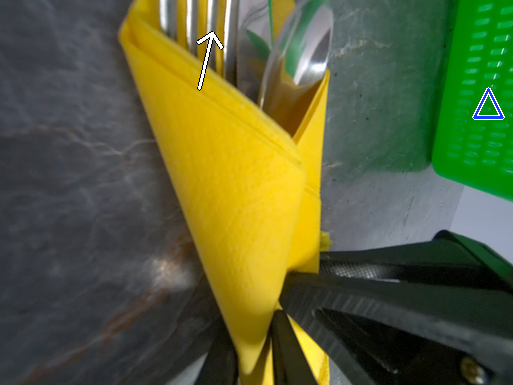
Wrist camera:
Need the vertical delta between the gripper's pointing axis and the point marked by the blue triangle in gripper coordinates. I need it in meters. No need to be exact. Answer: 0.07 m up
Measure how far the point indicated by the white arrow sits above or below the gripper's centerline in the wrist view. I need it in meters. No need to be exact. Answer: 0.10 m up
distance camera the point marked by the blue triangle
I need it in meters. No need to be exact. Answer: around 0.17 m
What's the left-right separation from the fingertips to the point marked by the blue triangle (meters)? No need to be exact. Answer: 0.18 m right
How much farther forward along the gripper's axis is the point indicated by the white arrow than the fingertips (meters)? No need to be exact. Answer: around 0.01 m
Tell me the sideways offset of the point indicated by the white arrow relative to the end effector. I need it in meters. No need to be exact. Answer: 0.01 m left
